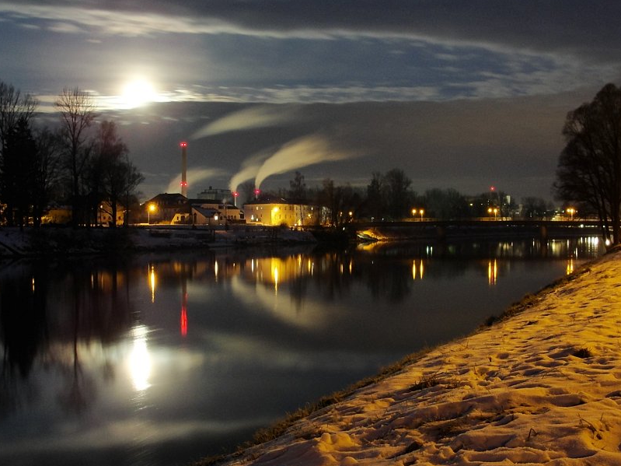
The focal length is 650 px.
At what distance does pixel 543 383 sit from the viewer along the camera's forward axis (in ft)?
29.5

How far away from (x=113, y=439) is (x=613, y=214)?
50.8m

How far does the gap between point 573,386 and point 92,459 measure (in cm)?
869

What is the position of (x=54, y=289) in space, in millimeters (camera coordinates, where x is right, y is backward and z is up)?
(-15767, -40628, -3507)

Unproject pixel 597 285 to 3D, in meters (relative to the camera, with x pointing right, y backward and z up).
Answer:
(9.60, -21.46, -1.77)

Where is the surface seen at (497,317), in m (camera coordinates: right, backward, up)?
(6.44, -22.13, -2.89)

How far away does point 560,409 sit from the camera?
25.7 ft

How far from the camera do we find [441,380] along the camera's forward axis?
10507mm

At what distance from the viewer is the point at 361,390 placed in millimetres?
12211

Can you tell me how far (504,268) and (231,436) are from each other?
156ft

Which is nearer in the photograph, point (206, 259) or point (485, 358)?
point (485, 358)

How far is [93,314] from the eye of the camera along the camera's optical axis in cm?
3033

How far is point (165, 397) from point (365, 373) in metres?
5.19

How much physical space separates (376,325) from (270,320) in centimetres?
519

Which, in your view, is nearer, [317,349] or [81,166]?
[317,349]

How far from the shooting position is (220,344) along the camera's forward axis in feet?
75.7

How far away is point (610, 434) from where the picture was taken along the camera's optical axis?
691 cm

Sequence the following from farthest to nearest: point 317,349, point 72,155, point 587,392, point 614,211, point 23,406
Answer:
point 72,155
point 614,211
point 317,349
point 23,406
point 587,392

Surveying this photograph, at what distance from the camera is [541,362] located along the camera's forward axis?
10469 mm

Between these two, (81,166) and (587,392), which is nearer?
(587,392)

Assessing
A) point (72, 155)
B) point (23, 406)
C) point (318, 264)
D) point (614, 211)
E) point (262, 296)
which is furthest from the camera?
point (72, 155)

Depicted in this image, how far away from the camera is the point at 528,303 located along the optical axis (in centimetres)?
2393

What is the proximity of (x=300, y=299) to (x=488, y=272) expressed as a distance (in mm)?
21911
